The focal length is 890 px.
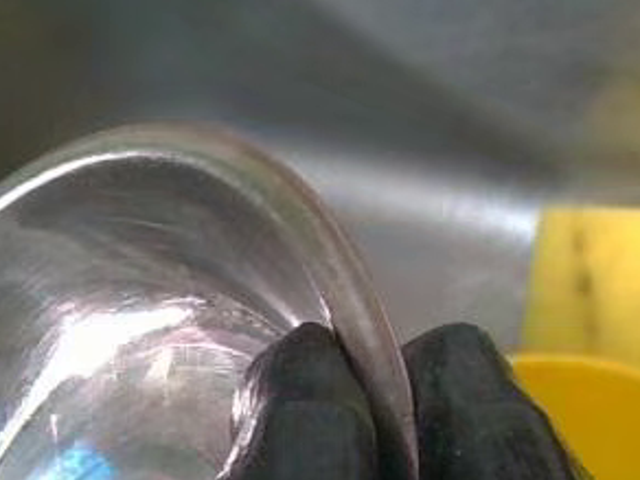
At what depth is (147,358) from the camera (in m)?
0.16

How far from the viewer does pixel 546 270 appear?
0.946 feet

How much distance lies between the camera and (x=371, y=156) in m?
0.33

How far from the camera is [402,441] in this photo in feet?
0.26

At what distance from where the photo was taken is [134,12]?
0.31m

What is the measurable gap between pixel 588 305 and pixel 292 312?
176 millimetres

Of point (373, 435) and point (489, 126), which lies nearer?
point (373, 435)

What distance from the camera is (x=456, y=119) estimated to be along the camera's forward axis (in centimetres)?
30.4

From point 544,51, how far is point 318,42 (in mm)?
76

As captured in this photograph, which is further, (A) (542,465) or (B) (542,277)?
(B) (542,277)

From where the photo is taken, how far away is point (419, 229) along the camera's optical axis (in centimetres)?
32.3

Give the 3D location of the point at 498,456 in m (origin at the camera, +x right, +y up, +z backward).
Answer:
(0.014, -0.017, -0.068)

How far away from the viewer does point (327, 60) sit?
0.31m

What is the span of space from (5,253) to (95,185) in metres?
0.03

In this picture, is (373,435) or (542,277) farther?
(542,277)

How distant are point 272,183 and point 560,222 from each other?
0.21 meters

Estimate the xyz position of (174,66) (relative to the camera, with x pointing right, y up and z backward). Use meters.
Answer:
(-0.053, 0.062, -0.322)

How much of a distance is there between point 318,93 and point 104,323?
0.551 ft

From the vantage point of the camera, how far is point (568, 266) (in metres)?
0.29

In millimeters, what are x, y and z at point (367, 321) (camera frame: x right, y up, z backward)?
(5, -8, -88)
